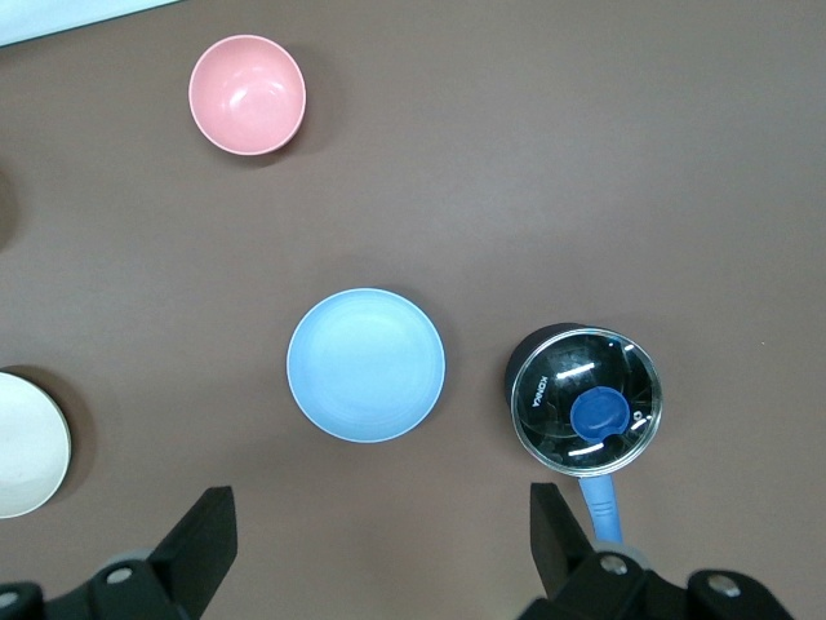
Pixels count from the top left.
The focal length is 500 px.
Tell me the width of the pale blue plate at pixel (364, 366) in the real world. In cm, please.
Around 20.1 cm across.
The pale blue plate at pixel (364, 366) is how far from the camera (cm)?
65.2 cm.
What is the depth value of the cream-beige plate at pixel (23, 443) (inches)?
It's roughly 25.4 in from the lens.
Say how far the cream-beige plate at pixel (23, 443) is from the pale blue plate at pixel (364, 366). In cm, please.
My estimate is 45.5 cm.
